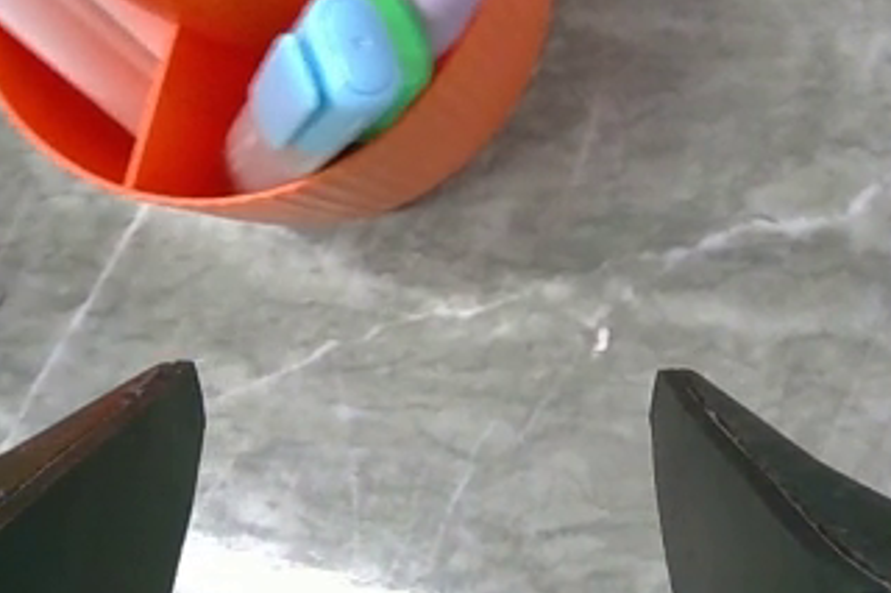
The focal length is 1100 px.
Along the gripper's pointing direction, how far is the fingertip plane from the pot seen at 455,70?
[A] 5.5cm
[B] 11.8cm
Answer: B
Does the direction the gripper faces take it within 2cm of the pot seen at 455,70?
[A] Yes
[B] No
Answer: B
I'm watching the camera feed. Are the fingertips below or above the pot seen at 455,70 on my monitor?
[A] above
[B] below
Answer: B
